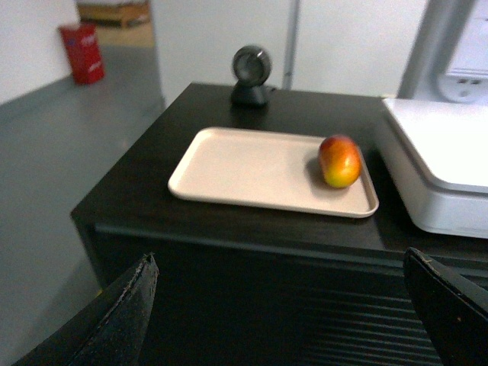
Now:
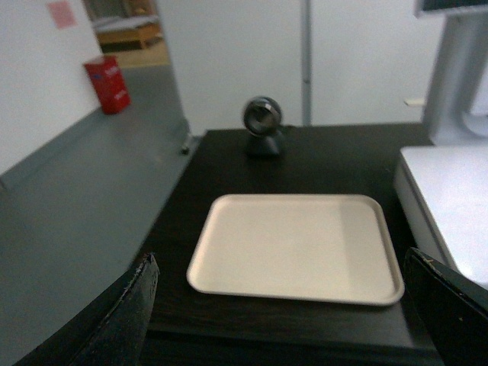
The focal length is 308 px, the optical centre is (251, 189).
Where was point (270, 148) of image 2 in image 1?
[256, 98]
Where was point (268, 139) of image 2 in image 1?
[254, 89]
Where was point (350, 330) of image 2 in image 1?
[327, 235]
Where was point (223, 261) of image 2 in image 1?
[204, 178]
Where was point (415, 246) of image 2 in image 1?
[389, 180]
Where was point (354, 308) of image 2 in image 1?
[332, 219]
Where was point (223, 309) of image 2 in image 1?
[203, 213]
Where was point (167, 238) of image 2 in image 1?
[147, 157]
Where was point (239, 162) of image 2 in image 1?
[224, 107]
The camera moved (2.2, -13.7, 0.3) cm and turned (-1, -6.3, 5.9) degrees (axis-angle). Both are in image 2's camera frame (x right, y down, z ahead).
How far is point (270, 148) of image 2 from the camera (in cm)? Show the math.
Same point in image 1: (256, 98)
Lens distortion: small
Without the rotation = (256, 98) rotated by (1, 6.3, -5.9) degrees = (280, 90)
Shift in y = 90 - 148 = -58 px
Pixels from centre = 90 - 189 = -99 px
Depth = (focal length * move down - pixels from centre * move ahead) / shift = (308 * (-13.7) - (-99) * 0.3) / (-58) = (-4219.6 - (-29.7)) / (-58) = -4189.9 / (-58) = 72.2 cm
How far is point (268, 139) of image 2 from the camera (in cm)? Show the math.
Same point in image 1: (254, 89)
Lens distortion: small
Without the rotation = (254, 89) rotated by (1, 6.3, -5.9) degrees = (277, 81)
Shift in y = 81 - 139 = -58 px
Pixels from centre = 81 - 189 = -108 px
Depth = (focal length * move down - pixels from centre * move ahead) / shift = (308 * (-13.7) - (-108) * 0.3) / (-58) = (-4219.6 - (-32.4)) / (-58) = -4187.2 / (-58) = 72.2 cm
